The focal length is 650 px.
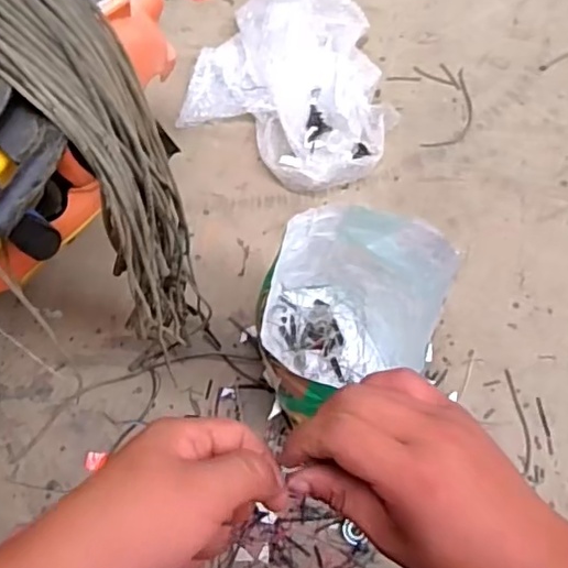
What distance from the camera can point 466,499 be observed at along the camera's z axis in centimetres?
28.4

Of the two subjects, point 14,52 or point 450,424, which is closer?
point 450,424

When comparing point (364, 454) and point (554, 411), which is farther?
point (554, 411)

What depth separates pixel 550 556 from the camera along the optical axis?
0.29 m

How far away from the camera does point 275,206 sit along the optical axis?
103.9cm

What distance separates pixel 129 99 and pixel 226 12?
34.67 inches

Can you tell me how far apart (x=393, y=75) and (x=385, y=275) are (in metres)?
0.49

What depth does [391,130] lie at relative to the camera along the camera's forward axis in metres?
1.13

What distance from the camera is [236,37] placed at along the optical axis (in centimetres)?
116.2

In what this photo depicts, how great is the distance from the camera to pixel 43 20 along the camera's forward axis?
0.39 meters

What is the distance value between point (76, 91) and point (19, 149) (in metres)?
0.05

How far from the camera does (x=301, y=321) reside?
3.073ft

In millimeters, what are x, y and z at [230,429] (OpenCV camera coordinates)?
(-27, 73, 315)

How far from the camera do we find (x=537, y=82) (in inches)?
47.44

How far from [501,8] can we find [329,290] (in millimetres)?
737

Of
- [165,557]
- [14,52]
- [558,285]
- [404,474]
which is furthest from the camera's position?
[558,285]

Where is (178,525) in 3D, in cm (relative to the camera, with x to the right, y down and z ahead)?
(-4.3, 9.8, 25.2)

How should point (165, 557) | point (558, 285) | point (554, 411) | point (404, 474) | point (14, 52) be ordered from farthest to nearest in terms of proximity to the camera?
point (558, 285), point (554, 411), point (14, 52), point (404, 474), point (165, 557)

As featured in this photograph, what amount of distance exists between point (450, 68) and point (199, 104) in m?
0.46

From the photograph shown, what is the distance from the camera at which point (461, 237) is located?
1057 mm

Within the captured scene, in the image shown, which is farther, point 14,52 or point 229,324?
point 229,324

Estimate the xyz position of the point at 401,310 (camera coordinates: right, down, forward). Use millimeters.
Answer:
(149, 38, 861)

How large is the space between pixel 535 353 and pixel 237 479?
804mm
